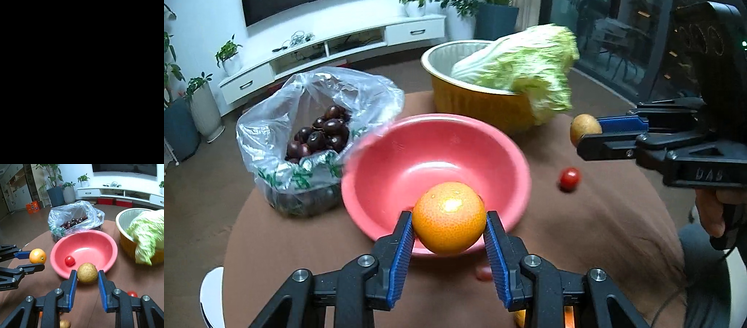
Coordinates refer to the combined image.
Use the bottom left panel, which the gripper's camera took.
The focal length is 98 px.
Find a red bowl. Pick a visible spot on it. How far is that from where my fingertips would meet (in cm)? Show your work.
Where the fingertips would meet: at (87, 275), depth: about 12.9 cm
Red bowl: at (107, 241), depth: about 30.4 cm
Forward = object depth - fingertip depth = 30.4 - 12.9 = 17.5 cm
Right of the fingertips: about 6.3 cm
Down from the fingertips: about -5.8 cm
Straight-line distance = sqrt(forward^2 + right^2 + down^2) = sqrt(17.5^2 + 6.3^2 + (-5.8)^2) = 19.5 cm
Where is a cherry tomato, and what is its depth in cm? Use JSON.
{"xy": [69, 260], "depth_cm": 29.4}
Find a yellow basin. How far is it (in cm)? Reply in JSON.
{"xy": [123, 220], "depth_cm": 33.6}
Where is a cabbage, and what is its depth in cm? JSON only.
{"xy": [157, 231], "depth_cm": 15.7}
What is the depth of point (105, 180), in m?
1.709
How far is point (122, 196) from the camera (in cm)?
163.6
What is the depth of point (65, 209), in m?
0.424
